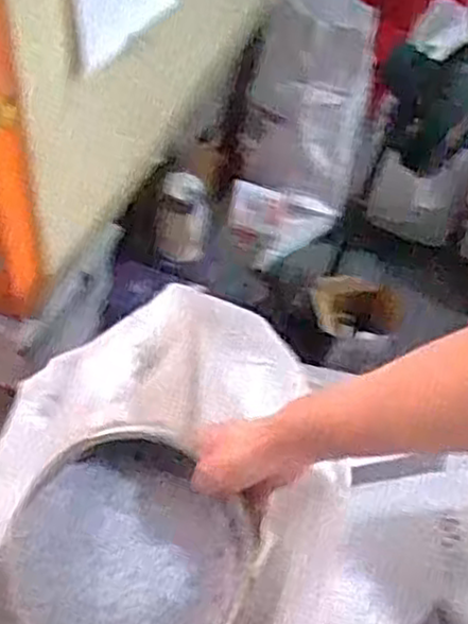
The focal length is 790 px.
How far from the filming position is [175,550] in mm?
614

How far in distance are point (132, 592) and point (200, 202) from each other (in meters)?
1.531

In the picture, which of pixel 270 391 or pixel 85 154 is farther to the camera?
pixel 85 154

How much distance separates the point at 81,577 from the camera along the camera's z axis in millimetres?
591

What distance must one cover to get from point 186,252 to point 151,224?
0.126m

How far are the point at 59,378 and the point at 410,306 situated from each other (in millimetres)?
1789

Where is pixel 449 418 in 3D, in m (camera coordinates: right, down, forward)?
(0.134, 0.066, 0.499)

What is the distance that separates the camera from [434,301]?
229.6cm

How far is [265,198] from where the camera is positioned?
234.0 centimetres

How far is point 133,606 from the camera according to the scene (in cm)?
58.5

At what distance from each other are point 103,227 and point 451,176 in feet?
3.163

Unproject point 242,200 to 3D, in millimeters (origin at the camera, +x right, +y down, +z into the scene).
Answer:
(22, -304, 2165)

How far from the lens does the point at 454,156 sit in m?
2.099

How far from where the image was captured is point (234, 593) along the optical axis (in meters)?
0.610

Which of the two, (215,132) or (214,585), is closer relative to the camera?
(214,585)

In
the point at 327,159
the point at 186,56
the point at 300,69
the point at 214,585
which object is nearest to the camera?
the point at 214,585

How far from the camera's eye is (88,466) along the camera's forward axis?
640mm

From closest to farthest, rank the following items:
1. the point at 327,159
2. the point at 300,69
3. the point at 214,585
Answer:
the point at 214,585
the point at 300,69
the point at 327,159

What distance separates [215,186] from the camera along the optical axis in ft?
7.272

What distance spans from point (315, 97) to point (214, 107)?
278 mm

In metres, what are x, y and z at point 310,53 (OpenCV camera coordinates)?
(0.197, -0.669, 2.077)

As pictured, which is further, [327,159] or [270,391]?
[327,159]

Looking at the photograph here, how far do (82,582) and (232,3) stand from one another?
1565 millimetres
